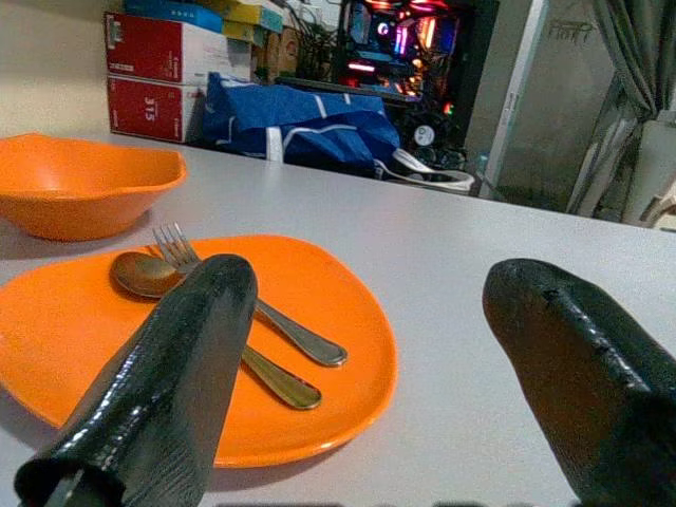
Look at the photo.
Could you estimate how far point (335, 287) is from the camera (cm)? Roughly 31.1 centimeters from the viewpoint.
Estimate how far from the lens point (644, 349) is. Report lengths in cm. The depth is 6.4 centimeters.
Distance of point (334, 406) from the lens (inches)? 8.2 inches, roughly.
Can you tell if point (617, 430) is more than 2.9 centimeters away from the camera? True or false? True.
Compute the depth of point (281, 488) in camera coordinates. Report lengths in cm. Approximately 16.9 centimeters.
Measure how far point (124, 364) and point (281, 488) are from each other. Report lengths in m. Just about 0.132 meters.
